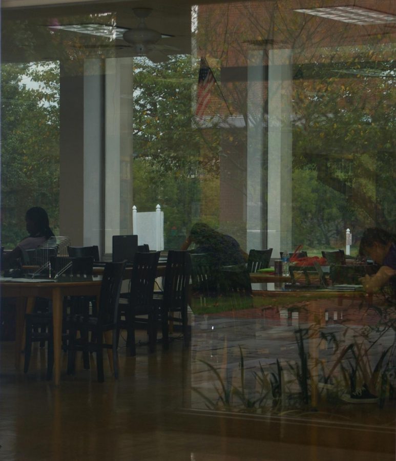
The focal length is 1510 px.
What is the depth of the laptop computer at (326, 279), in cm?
732.2
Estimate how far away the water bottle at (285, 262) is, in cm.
850.7
